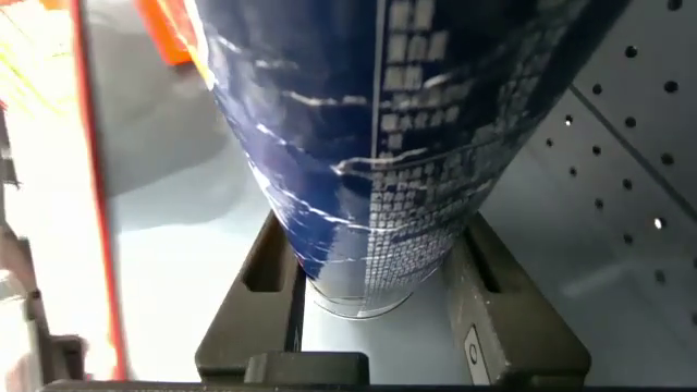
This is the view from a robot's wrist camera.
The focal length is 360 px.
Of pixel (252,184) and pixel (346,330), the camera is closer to pixel (346,330).
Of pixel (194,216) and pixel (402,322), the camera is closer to pixel (402,322).
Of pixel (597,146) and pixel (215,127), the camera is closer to pixel (597,146).
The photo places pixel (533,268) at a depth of 23.3 centimeters.
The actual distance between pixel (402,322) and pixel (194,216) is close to 15.7 centimeters.
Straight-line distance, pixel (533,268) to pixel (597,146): 8.5 centimeters.
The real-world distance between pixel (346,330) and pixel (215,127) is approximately 18.7 centimeters.
